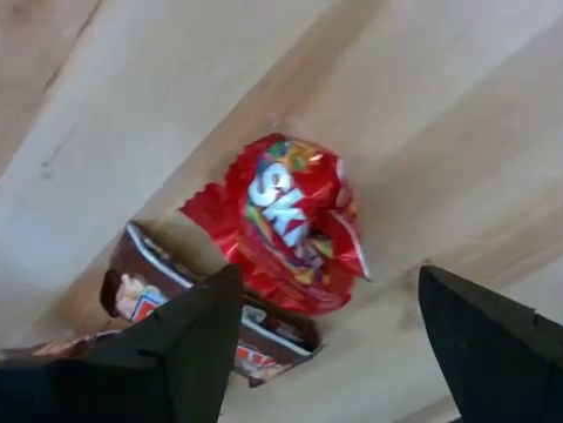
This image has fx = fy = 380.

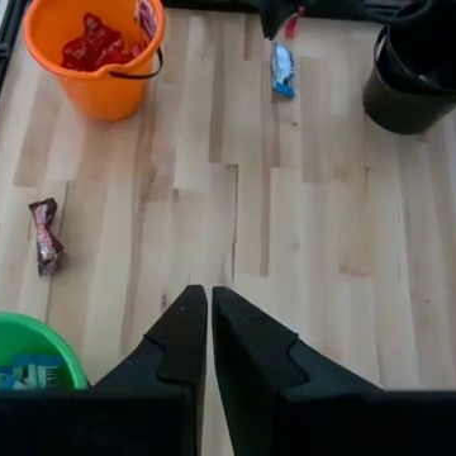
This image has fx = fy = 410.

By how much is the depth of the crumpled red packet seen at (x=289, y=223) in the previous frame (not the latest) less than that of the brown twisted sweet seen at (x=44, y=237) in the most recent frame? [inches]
15.6
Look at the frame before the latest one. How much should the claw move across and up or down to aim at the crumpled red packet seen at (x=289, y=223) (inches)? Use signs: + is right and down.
(-0.5, -0.6)
